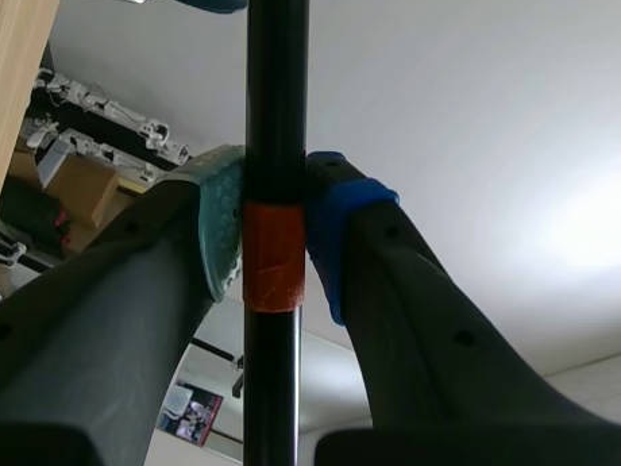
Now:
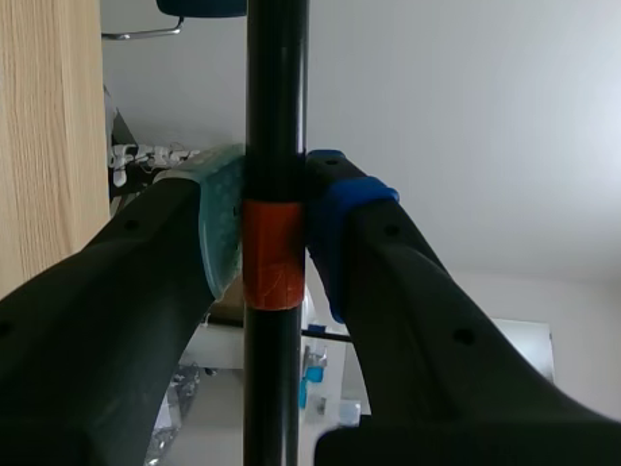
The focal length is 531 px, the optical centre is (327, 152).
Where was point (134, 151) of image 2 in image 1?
[48, 78]
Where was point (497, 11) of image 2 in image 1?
[457, 87]
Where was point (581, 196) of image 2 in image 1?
[464, 270]
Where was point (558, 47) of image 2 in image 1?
[497, 140]
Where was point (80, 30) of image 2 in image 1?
[29, 15]
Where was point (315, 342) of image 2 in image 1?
hidden
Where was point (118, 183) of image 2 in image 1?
hidden
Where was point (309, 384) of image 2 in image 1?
hidden
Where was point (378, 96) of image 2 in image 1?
[317, 117]
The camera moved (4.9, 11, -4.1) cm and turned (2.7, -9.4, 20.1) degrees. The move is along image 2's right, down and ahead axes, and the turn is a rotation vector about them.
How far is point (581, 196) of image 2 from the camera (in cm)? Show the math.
Match in image 1: (464, 270)
Lens distortion: small
Corrected for the turn = (464, 270) rotated by (-2.7, 9.4, -20.1) degrees = (602, 230)
Shift in y = 230 - 196 = 34 px
Pixels from centre = 230 - 152 = 78 px
Depth = (focal length × move down - pixels from centre × move ahead) / shift = (531 × 11 - 78 × (-4.1)) / 34 = (5841 - (-319.8)) / 34 = 6160.8 / 34 = 181.2 cm
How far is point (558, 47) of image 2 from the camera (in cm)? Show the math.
Match in image 1: (497, 140)
Lens distortion: small
Corrected for the turn = (497, 140) rotated by (-2.7, 9.4, -20.1) degrees = (585, 87)
Shift in y = 87 - 47 = 40 px
Pixels from centre = 87 - 152 = -65 px
Depth = (focal length × move down - pixels from centre × move ahead) / shift = (531 × 11 - (-65) × (-4.1)) / 40 = (5841 - 266.5) / 40 = 5574.5 / 40 = 139.4 cm
